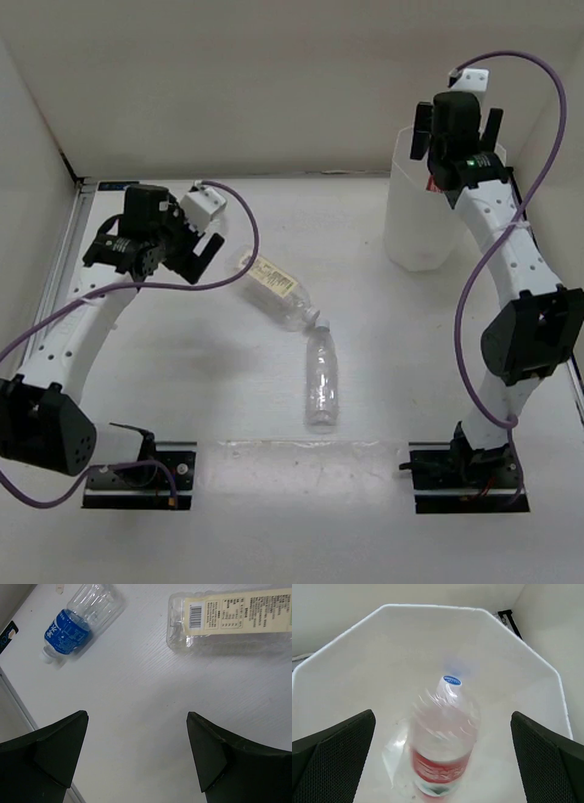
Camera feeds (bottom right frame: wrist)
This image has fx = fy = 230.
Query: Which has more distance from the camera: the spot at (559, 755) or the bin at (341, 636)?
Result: The bin at (341, 636)
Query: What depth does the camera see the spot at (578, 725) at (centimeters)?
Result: 45.8 cm
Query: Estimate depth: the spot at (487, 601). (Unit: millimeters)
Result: 498 mm
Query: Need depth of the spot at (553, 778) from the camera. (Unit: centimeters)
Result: 8.6 cm
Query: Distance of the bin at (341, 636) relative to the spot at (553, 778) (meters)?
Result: 0.170 m
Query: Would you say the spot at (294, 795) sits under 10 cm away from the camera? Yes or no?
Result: Yes
